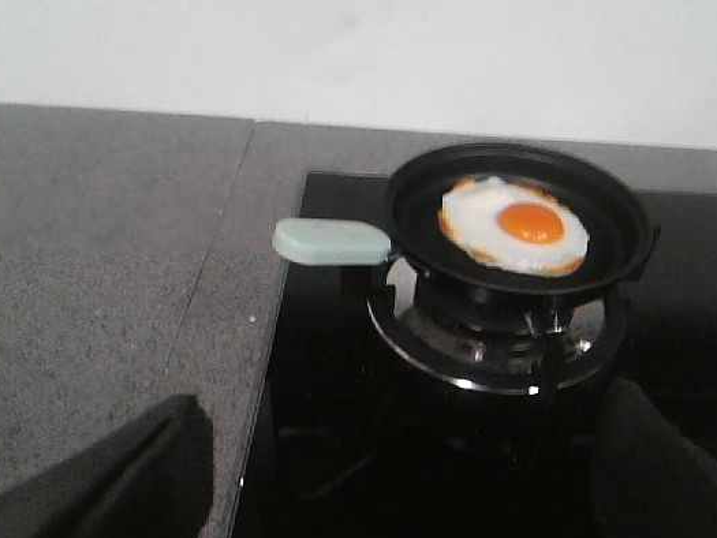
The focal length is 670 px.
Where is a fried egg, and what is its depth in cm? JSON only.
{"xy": [515, 225], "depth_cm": 41.1}
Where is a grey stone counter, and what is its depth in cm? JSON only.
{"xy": [108, 273], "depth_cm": 46.6}
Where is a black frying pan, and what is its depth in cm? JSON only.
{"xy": [422, 206], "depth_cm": 42.7}
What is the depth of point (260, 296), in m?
0.460
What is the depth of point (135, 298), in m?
0.449
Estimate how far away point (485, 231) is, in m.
0.406
